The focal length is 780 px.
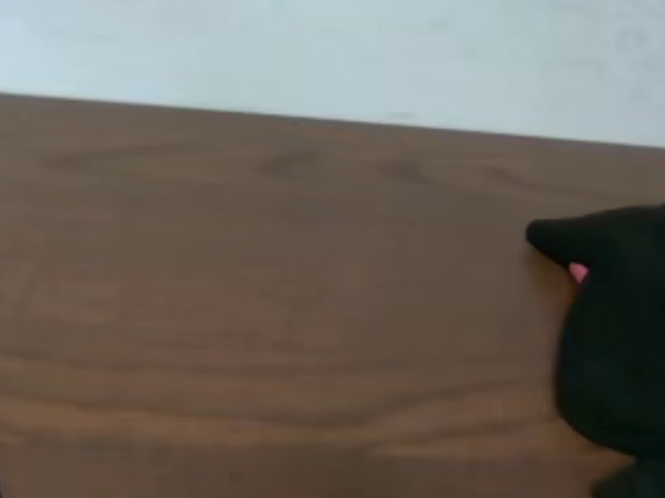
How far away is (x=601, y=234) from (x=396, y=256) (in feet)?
0.394

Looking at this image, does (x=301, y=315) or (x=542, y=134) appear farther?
(x=542, y=134)

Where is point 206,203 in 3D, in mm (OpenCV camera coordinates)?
(-78, -28, 487)

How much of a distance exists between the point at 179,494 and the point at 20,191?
0.253m

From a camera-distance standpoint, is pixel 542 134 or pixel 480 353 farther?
pixel 542 134

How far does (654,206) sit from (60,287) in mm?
382

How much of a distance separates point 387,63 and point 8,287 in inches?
12.50

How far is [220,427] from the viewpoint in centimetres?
33.2

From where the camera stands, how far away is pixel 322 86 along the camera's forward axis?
1.939 feet

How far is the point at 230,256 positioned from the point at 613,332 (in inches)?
8.28

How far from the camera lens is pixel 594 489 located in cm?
31.9

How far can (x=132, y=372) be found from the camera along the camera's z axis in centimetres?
35.5

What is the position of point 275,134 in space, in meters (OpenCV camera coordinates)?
(-0.042, -0.086, 0.583)

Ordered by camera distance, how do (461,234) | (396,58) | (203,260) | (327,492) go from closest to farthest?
(327,492), (203,260), (461,234), (396,58)

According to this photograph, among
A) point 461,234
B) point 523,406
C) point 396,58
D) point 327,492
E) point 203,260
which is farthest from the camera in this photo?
point 396,58

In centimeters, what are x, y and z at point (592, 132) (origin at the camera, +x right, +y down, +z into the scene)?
(21.3, -9.6, 62.0)

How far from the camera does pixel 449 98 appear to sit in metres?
0.599

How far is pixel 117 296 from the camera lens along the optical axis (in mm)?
400

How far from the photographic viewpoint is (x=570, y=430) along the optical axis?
0.348 metres

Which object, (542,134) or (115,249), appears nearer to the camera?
(115,249)

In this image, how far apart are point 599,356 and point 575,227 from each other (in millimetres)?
115

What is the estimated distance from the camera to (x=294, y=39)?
0.570 meters

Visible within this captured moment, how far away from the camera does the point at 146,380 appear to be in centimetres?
35.2
